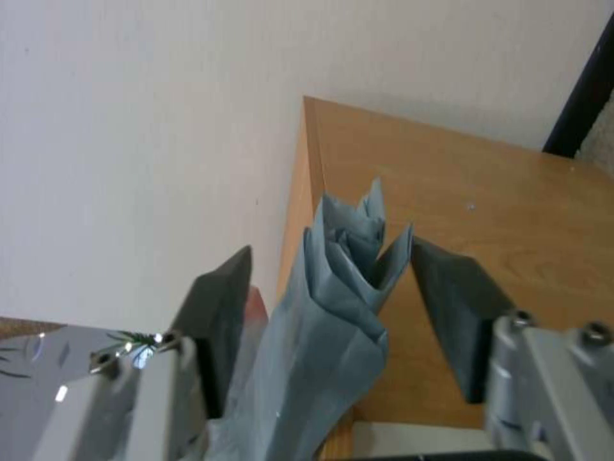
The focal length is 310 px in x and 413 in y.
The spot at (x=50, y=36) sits 39.0cm from the camera.
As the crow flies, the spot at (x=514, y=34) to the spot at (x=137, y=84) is 53.0cm.
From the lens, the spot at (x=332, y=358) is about 11.0cm away.
